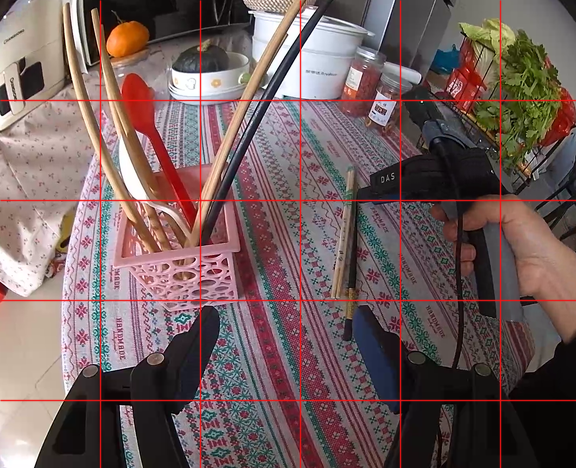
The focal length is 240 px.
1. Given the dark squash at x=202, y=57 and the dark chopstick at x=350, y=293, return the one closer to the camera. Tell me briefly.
The dark chopstick, by the look of it.
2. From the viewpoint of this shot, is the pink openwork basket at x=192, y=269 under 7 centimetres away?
no
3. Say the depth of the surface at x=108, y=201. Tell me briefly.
About 25.4 centimetres.
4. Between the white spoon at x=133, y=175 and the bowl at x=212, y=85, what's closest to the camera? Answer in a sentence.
The white spoon sits closer.
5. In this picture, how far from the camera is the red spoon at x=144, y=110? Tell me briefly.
About 13.2 centimetres from the camera.
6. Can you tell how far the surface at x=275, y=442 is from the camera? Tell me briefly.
14.6 centimetres.
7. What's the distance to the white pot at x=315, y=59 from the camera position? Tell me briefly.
Depth: 36.2 centimetres.
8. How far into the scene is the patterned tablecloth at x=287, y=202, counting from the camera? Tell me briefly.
Roughly 29.2 centimetres.
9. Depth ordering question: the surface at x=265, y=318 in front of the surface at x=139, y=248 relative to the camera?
no
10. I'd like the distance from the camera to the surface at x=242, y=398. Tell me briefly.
Approximately 16.6 centimetres.
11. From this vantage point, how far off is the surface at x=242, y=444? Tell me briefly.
14.1 centimetres, roughly.
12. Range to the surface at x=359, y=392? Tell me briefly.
Looks like 17.7 centimetres.
